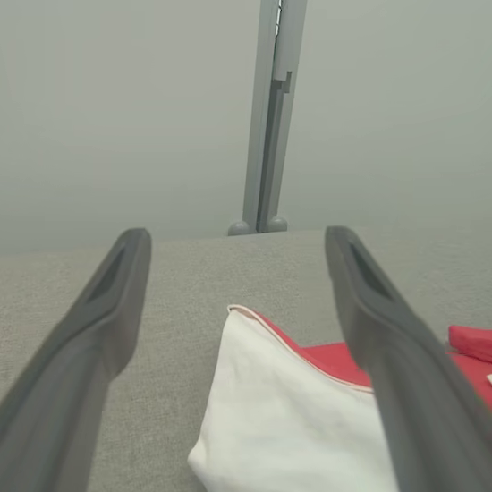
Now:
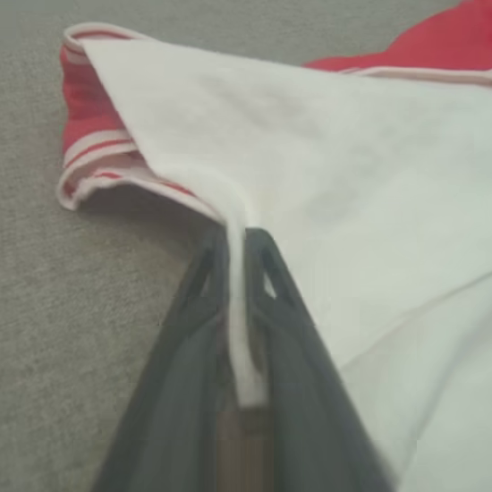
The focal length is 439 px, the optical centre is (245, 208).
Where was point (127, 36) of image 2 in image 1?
[252, 316]
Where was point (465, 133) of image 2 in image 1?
hidden
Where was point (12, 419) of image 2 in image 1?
out of view
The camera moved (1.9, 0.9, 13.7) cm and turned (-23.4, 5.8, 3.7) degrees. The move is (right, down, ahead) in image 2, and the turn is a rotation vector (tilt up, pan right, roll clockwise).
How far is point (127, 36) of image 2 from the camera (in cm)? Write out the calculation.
Match in image 1: (252, 316)
Lens distortion: small
With the camera's turn undone = (252, 316) rotated by (23.4, -5.8, -3.7) degrees = (208, 135)
Shift in y = 135 - 36 = 99 px
Pixels from centre = 135 - 208 = -73 px
Depth = (focal length × move down - pixels from centre × move ahead) / shift = (439 × 0.9 - (-73) × 13.7) / 99 = (395.1 - (-1000.1)) / 99 = 1395.2 / 99 = 14.1 cm
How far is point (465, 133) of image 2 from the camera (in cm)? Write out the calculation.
Match in image 1: hidden, so can't triangulate
Depth ≈ 13.3 cm
